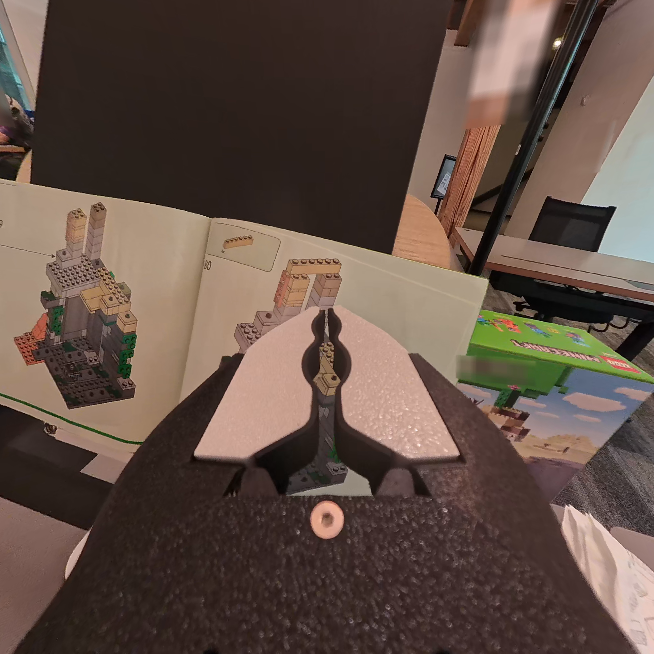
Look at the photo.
Give me the direct distance from the spot at column 311, row 135 to the spot at column 509, row 329. In cm, please.

23.4

Estimate, in the real 3D scene, the distance from the spot at column 513, row 480 to the spot at column 334, row 622. In cm, please.

4.5

Is the spot at column 311, row 135 further back in the scene than the spot at column 513, row 480?

yes

What's the z-distance of the spot at column 334, row 622 from the camera? In cm, please.

3.9

Which has the larger distance to the camera, the spot at column 581, row 465 or the spot at column 406, row 21?

spot at column 581, row 465

